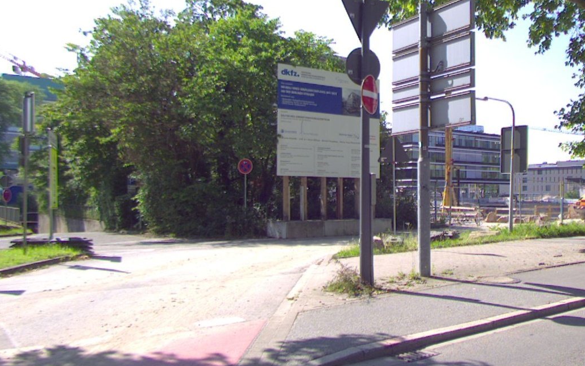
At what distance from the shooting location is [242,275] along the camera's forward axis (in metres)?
10.4

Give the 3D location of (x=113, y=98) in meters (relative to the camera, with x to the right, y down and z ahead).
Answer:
(-7.91, -3.62, 26.80)

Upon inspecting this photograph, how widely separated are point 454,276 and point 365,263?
231cm

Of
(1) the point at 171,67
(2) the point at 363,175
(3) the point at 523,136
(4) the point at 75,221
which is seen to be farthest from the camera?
(4) the point at 75,221

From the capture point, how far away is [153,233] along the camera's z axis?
2627 centimetres

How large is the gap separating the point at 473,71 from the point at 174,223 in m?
17.8

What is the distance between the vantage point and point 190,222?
24.0 meters

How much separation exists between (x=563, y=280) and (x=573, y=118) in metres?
7.68

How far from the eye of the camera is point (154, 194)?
25604mm

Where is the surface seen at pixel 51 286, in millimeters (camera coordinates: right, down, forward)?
(-3699, 1556, 9406)

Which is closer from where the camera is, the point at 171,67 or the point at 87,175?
the point at 171,67

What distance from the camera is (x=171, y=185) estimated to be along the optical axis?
24.6 meters

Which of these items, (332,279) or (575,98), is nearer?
(332,279)

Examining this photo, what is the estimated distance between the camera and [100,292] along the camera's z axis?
8.64 meters

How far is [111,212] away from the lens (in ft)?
106

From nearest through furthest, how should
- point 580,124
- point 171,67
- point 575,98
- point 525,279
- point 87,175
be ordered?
point 525,279
point 575,98
point 580,124
point 171,67
point 87,175

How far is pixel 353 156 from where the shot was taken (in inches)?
944

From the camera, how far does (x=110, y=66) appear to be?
2267cm

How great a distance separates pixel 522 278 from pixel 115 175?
89.0ft

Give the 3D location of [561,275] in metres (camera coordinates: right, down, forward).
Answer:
(4.78, 1.58, 9.48)

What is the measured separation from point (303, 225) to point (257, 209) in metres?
2.31

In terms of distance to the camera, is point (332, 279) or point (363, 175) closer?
point (332, 279)

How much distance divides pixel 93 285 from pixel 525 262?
800 centimetres
